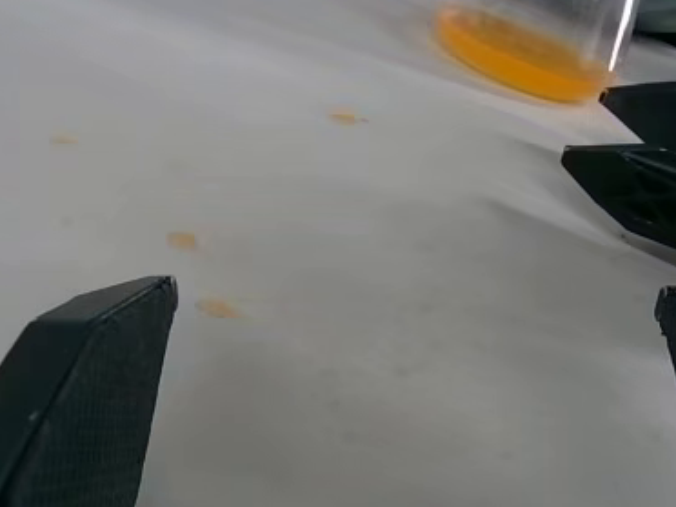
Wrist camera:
The point at (302, 22) lies at roughly 0.309 meters from the camera.
Of the point at (398, 473) and the point at (504, 48), the one sitting further away is the point at (504, 48).
The range from the camera to the point at (527, 184) is 0.230 meters.
The camera depth at the point at (518, 449) is 0.132 meters.
The point at (308, 422) sits 0.122 meters from the camera.
Measured from the camera, the point at (407, 500) is 0.113 meters away.
